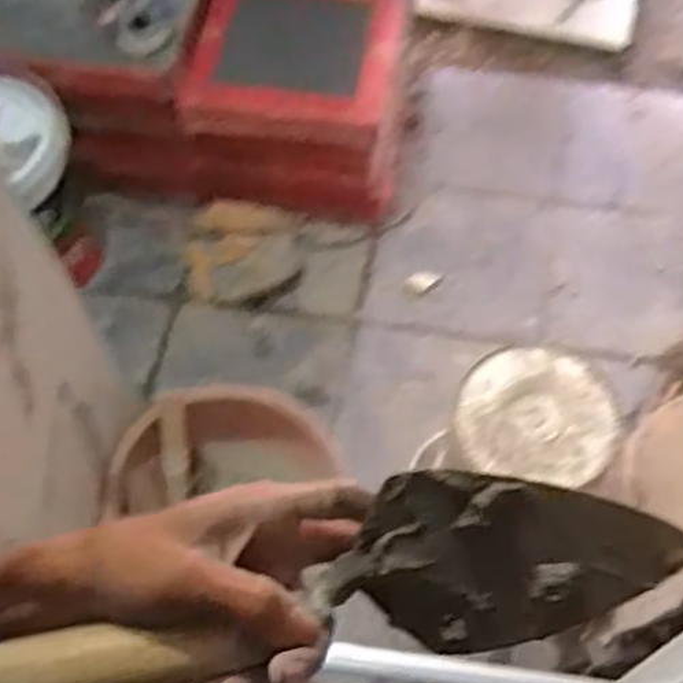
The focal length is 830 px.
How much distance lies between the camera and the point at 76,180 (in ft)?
5.375

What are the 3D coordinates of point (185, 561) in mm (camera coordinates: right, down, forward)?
(-59, 84, 317)

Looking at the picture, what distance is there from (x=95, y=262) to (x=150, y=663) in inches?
57.98

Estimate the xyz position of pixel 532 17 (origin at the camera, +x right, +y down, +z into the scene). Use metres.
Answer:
(0.583, -0.976, 2.579)

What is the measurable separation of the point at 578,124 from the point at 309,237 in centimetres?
74.1

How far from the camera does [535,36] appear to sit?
2.500 meters

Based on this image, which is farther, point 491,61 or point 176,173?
point 491,61

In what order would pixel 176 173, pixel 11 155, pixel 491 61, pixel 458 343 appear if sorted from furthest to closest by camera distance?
pixel 491 61, pixel 176 173, pixel 458 343, pixel 11 155

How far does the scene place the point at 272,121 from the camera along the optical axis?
169.0 centimetres

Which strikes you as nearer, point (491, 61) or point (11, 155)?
point (11, 155)

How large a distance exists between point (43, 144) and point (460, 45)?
133.8 centimetres

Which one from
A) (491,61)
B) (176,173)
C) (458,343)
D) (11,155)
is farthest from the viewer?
(491,61)

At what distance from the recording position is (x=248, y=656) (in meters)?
0.324

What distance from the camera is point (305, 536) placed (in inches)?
14.16

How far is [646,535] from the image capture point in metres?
0.317

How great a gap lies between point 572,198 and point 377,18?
1.945 ft

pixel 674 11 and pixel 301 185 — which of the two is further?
pixel 674 11

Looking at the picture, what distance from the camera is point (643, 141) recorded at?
79.20 inches

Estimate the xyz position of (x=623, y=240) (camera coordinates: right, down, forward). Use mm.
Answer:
(646, -232, 1883)

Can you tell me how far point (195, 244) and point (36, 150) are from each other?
0.414m

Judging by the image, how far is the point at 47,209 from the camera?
5.194 feet

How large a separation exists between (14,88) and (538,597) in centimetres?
156.7

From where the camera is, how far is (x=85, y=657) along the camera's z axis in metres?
0.334
